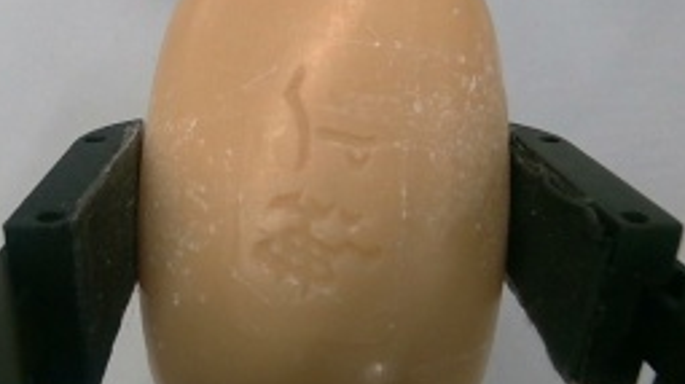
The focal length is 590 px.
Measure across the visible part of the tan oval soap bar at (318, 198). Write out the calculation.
Real size ≈ 5.7 cm
Edge pixels: (141, 198), (506, 198)
Size in the image = 506 − 141 = 365 px
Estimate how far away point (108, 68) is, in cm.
17.4
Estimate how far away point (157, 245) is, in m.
0.089
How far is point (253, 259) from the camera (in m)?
0.080
